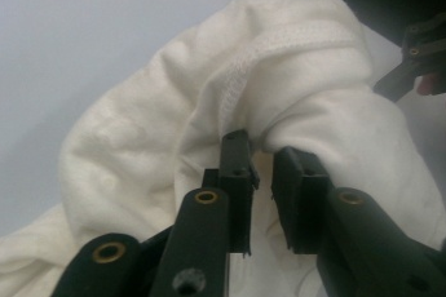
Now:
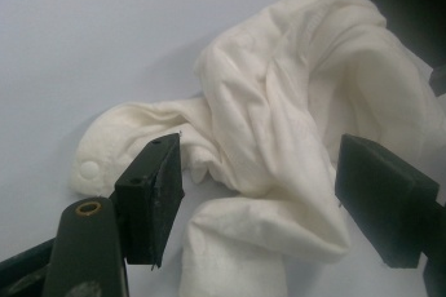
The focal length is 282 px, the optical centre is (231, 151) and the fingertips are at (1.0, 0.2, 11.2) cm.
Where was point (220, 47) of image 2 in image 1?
[78, 152]
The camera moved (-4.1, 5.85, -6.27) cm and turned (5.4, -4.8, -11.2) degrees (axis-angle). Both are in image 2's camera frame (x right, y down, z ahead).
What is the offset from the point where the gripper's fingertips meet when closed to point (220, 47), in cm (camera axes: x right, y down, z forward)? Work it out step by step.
In image 1: (78, 152)
Lens distortion: small
Without the rotation = (78, 152) rotated by (-5.4, 4.8, 11.2) degrees = (107, 152)
Shift in x = 107 - 220 = -113 px
Pixels from centre = 107 - 231 = -124 px
Depth = (focal length * move right - pixels from centre * move ahead) / shift = (282 * (-4.1) - (-124) * (-6.27)) / (-113) = (-1156.2 - 777.48) / (-113) = -1933.68 / (-113) = 17.1 cm
Right of the camera = (x - centre x) * depth / focal length = (220 - 231) * 17.1 / 282 = -0.7 cm
Down from the camera = (y - centre y) * depth / focal length = (47 - 151) * 17.1 / 282 = -6.3 cm
From the fingertips = (right, down, depth) - fingertips = (-0.7, -6.3, 17.1) - (1.0, 0.2, 11.2) = (-1.7, -6.5, 5.9) cm
Would closing now pinch that exact spot? no
